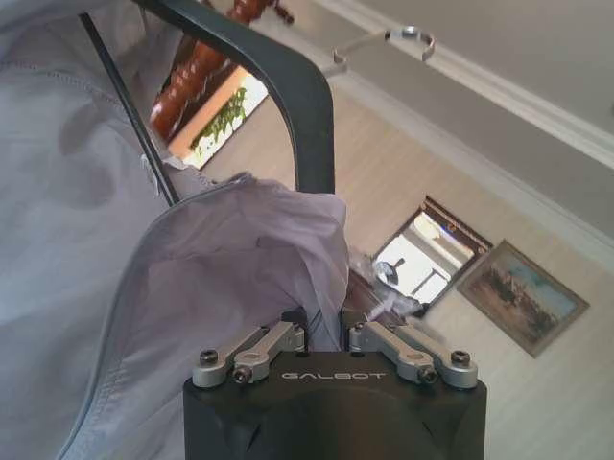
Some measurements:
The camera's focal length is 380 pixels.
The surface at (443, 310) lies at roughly 3.40 m from the camera.
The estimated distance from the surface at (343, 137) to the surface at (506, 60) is 1.95 m.
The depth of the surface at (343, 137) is 4.20 m.
